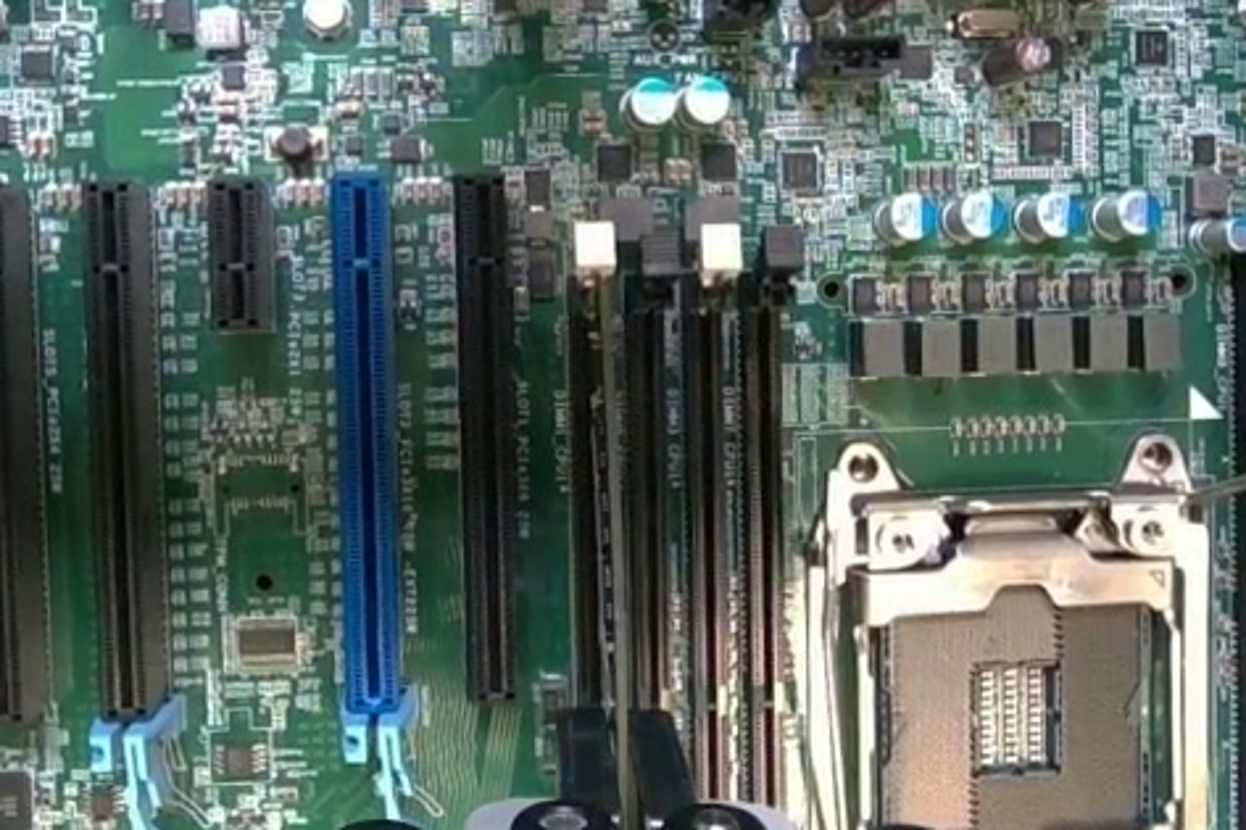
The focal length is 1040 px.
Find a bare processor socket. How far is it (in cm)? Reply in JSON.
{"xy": [1012, 694], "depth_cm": 18.8}
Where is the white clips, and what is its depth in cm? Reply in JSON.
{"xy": [596, 251], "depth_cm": 16.5}
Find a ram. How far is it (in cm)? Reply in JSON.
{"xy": [620, 744], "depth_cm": 12.6}
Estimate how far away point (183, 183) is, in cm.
17.9
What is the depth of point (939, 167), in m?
0.187
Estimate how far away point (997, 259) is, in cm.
18.8
